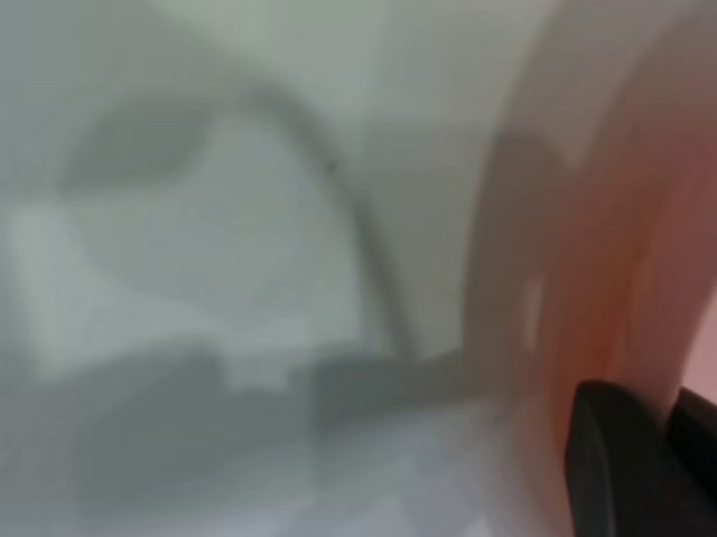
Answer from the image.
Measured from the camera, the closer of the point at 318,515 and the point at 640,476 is the point at 640,476.
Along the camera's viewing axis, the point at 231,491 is 10.7 cm out.
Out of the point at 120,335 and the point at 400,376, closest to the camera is the point at 120,335.
